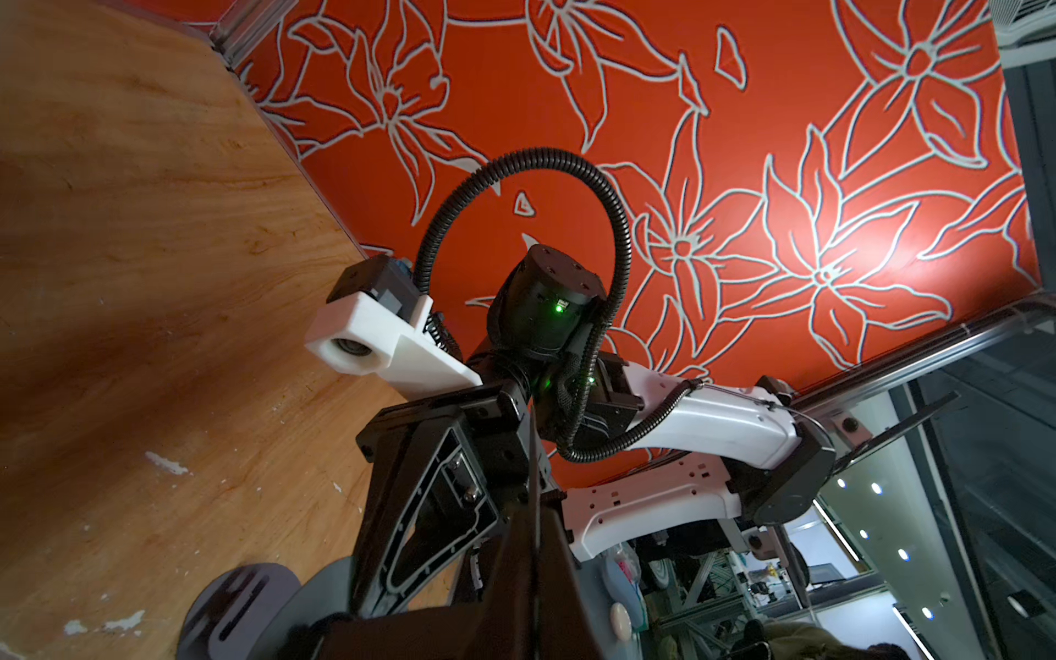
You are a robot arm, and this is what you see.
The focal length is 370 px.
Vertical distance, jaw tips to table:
291mm
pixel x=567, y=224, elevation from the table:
299mm
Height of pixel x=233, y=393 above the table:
0mm
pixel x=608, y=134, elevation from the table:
423mm
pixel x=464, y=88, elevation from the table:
264mm
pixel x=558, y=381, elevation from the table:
266mm
